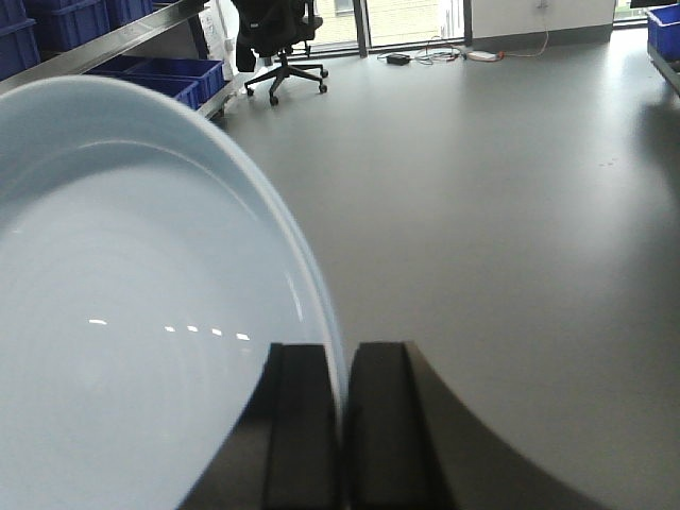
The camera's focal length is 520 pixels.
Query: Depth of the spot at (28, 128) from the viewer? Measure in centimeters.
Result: 15.5 cm
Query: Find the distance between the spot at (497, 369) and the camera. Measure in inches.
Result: 54.9 in
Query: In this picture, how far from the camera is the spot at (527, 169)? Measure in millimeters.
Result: 2273 mm
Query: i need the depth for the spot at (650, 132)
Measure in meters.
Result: 2.365 m
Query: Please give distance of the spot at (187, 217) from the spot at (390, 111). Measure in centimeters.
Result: 311.6 cm
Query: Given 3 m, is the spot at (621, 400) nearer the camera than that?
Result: Yes
